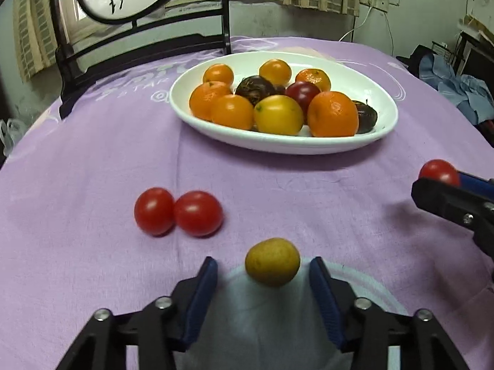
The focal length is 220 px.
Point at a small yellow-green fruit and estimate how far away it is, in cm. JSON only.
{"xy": [272, 262], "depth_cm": 10.6}
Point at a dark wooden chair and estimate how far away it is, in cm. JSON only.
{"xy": [138, 50], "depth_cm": 28.9}
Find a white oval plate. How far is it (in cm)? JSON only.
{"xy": [284, 146], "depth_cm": 14.7}
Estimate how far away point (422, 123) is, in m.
0.224
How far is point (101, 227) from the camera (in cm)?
13.3
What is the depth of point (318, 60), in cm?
27.6
